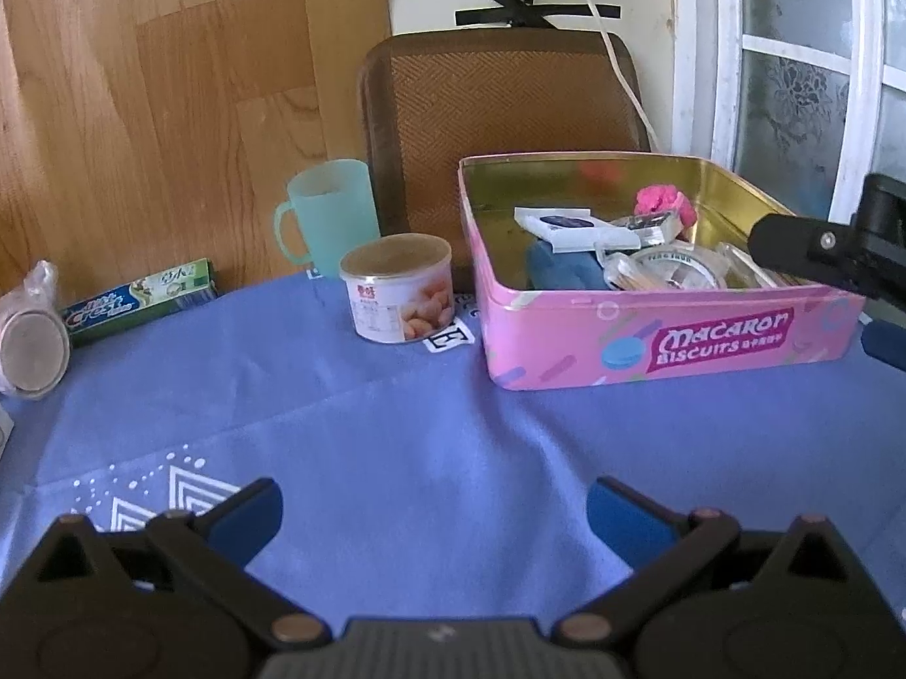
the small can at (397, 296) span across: 73 millimetres
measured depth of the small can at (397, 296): 317 millimetres
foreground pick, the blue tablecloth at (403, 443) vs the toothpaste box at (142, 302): the blue tablecloth
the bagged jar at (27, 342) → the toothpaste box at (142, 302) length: 129 millimetres
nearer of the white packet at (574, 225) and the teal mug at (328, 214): the white packet
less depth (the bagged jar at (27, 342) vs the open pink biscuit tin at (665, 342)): the open pink biscuit tin
